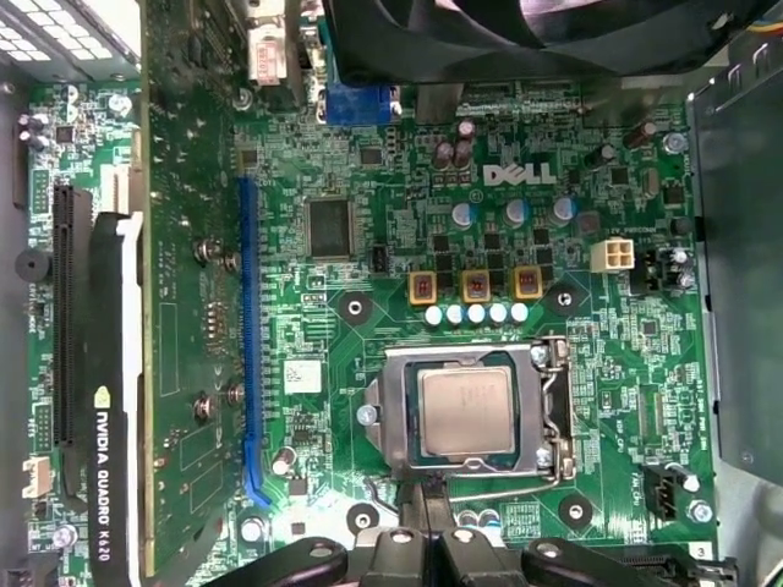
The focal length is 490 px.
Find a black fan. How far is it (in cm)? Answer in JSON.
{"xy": [414, 42], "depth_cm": 11.4}
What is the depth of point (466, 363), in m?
0.168
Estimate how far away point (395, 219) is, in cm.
17.5
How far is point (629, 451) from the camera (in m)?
0.171
